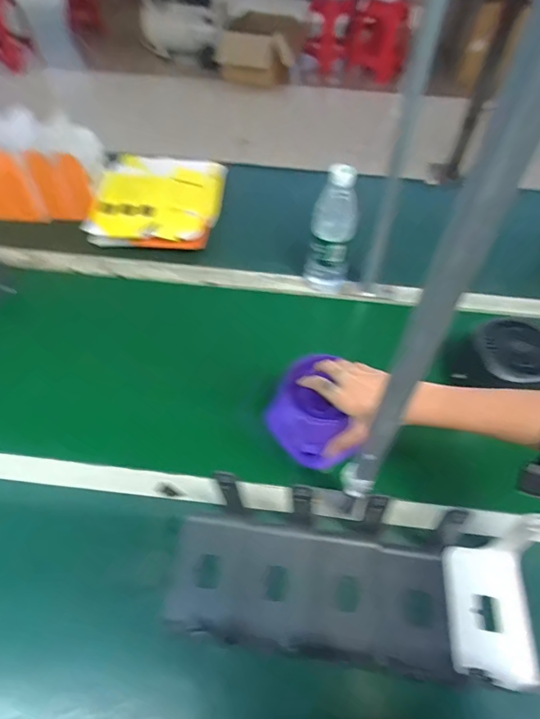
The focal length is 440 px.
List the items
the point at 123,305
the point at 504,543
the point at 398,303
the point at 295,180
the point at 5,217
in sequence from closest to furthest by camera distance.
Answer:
the point at 504,543
the point at 123,305
the point at 398,303
the point at 5,217
the point at 295,180

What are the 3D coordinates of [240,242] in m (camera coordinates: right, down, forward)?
(-0.069, -0.266, 1.031)

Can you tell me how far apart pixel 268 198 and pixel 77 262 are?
1.512 ft

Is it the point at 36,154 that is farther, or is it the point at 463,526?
the point at 36,154

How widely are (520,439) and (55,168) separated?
0.945 metres

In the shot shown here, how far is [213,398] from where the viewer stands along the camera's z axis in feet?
2.574

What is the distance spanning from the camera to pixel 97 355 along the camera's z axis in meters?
0.776

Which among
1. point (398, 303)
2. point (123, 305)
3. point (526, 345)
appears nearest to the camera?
point (526, 345)

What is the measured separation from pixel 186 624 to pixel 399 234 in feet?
4.549

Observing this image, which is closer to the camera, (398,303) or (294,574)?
(294,574)

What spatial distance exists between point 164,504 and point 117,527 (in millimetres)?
66

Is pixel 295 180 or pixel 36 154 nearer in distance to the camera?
pixel 36 154

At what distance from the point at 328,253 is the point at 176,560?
1.850ft

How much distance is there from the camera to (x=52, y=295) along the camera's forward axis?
75.5cm

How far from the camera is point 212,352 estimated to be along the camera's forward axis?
2.607 feet

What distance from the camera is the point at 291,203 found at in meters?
1.068

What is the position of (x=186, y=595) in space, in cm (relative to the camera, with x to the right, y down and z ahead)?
(-10.0, 28.4, 51.0)

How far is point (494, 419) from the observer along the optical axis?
17.42 inches

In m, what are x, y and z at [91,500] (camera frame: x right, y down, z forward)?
(-0.240, 0.190, 0.576)

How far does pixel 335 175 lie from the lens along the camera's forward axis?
2.333 ft

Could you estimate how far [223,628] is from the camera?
0.492 meters

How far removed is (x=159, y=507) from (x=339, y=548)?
244 mm

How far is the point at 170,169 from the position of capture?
3.544ft
